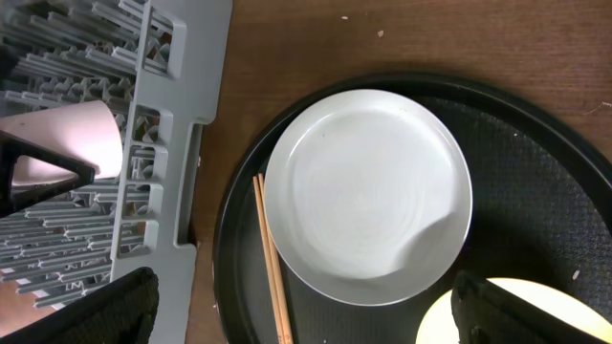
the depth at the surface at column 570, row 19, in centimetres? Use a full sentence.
The surface at column 570, row 19 sits 22.5 centimetres from the camera.
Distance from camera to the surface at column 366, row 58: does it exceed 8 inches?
Yes.
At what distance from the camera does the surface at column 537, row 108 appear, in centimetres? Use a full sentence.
From the viewpoint of this photo, the surface at column 537, row 108 is 21.7 centimetres away.
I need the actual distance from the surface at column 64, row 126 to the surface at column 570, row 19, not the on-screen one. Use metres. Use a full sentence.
The straight-line distance between the surface at column 64, row 126 and the surface at column 570, row 19 is 0.422 metres.
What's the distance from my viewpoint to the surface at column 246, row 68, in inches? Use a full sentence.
Along the camera's viewing axis, the surface at column 246, row 68 is 14.4 inches out.
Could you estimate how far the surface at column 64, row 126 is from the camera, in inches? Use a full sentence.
Along the camera's viewing axis, the surface at column 64, row 126 is 11.0 inches out.
